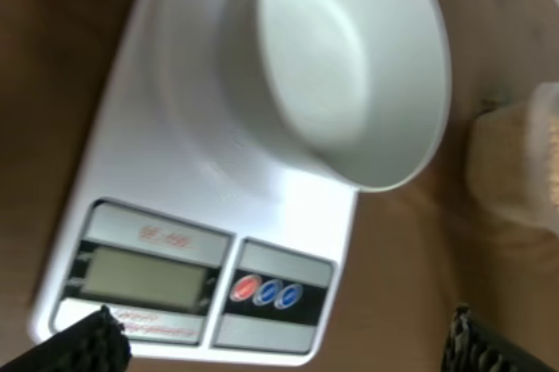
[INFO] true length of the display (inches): 2.0
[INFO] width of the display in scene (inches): 0.8
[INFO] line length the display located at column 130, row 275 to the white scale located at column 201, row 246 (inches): 1.3
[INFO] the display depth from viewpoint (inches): 7.1
